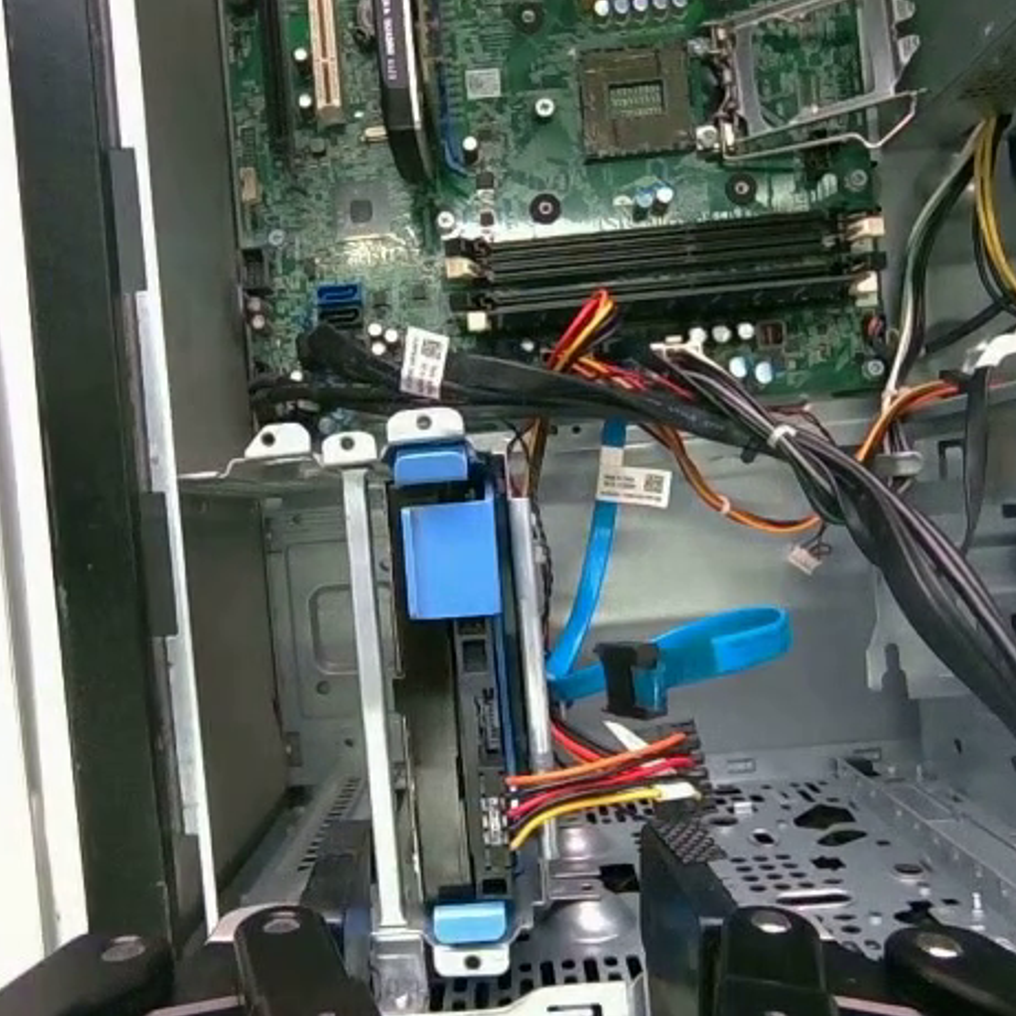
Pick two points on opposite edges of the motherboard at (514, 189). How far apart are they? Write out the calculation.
Actual span ≈ 24.4 cm
Opposite edges: (236, 189), (876, 189)
Span in the image = 876 − 236 = 640 px
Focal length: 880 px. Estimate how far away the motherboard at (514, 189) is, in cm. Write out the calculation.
Depth = focal length × actual span ÷ span in the image = 880 × 24.4 ÷ 640 = 33.5 cm
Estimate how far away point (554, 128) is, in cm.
33.6
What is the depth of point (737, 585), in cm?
35.0
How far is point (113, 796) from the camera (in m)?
0.19
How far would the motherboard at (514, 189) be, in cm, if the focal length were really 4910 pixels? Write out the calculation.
Depth = focal length × actual span ÷ span in the image = 4910 × 24.4 ÷ 640 = 187.2 cm
